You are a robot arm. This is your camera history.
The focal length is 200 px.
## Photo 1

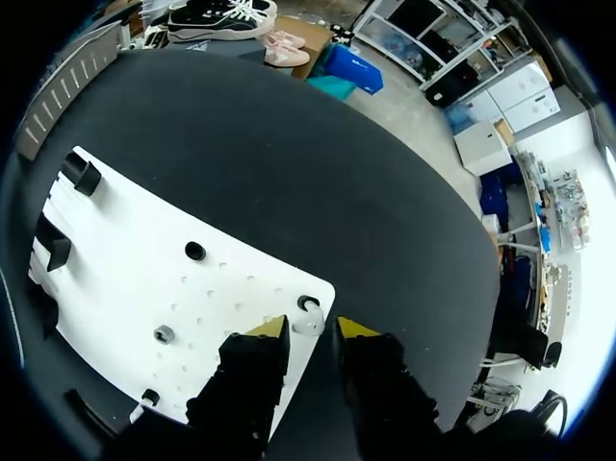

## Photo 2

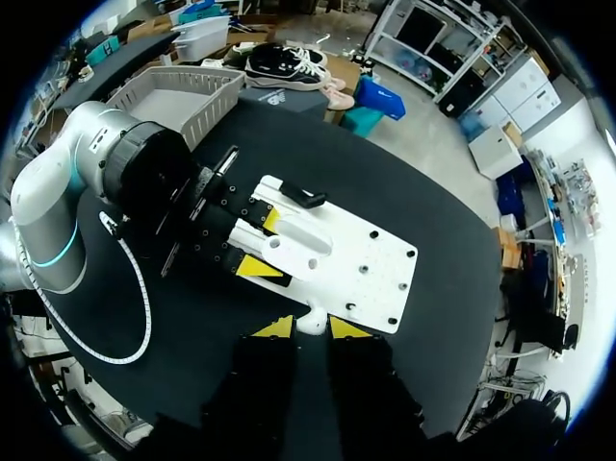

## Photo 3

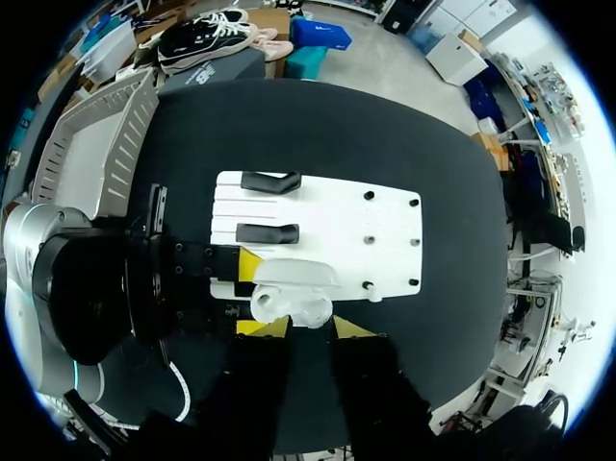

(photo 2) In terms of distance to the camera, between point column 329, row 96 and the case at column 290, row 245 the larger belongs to point column 329, row 96.
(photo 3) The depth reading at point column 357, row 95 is 287 millimeters.
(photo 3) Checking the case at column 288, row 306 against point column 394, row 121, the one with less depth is the case at column 288, row 306.
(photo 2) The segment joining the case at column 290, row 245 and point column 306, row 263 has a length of 19 millimeters.
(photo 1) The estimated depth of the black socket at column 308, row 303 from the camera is 131 millimeters.
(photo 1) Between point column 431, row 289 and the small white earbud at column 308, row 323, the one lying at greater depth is point column 431, row 289.
